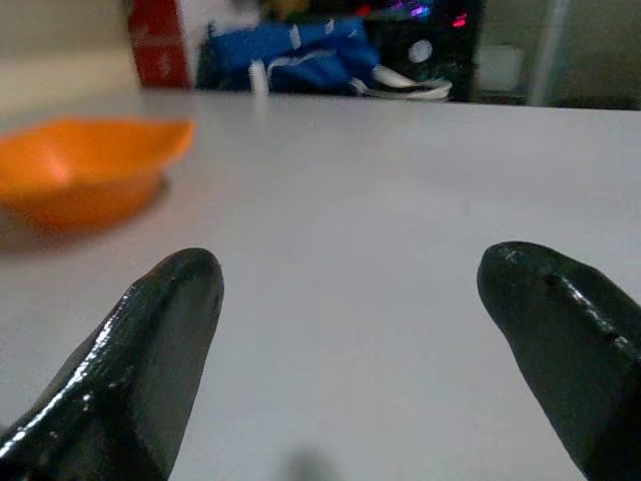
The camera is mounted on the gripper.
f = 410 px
Could you figure out which of point 602,362 and point 403,16 is farther away?
Answer:
point 403,16
Which object, point 279,52 or point 557,285, has more distance to the camera?
Answer:
point 279,52
Check the photo: how much farther is point 430,19 than point 179,403? (in metres) Number only.
Answer:
0.953
depth from camera for point 457,58
(in metres) Number only.
Answer:
1.006
Estimate how far point 279,52 lies from point 457,58 in the physical scene. (in metres) Number only.
Answer:
0.479
